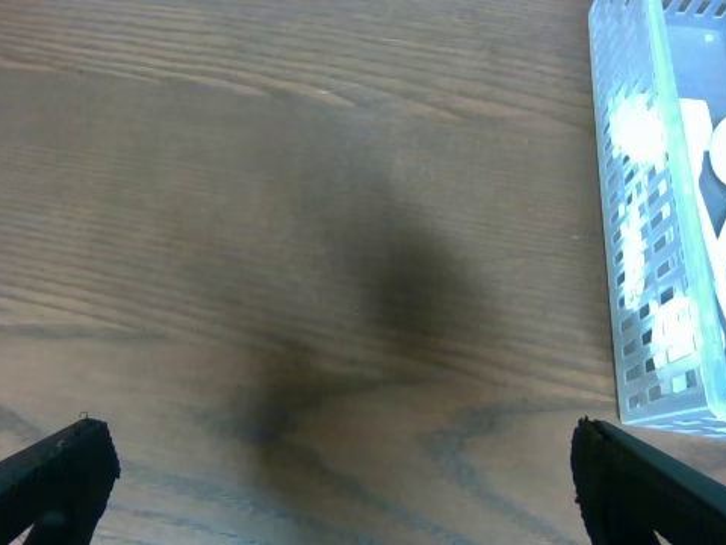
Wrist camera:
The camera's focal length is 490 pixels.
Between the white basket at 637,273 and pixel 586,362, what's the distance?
5.5 cm.

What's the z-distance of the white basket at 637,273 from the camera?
25.7 cm.

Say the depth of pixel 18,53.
34.9 cm.

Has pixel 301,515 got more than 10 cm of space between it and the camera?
Yes.

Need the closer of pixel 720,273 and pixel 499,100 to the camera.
Pixel 720,273.

